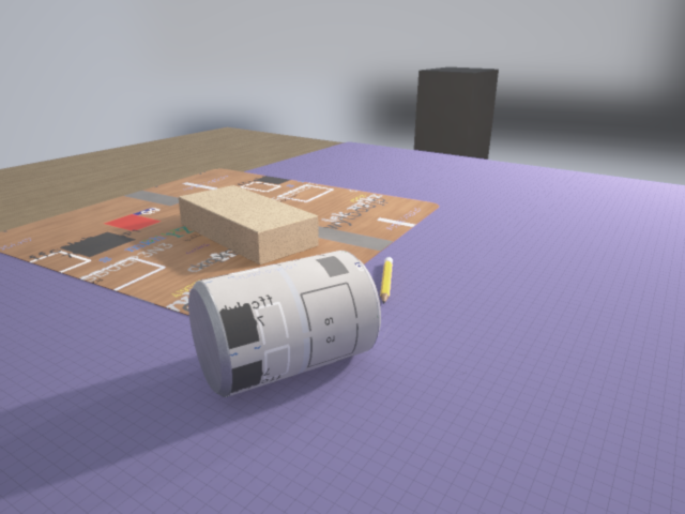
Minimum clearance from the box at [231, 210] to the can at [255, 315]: 13.0 cm
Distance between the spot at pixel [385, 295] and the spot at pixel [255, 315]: 17.1 cm
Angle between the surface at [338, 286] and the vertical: 49°
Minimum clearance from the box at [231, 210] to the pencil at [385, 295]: 8.1 cm
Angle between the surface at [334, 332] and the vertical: 6°
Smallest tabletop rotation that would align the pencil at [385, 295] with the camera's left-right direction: 83°
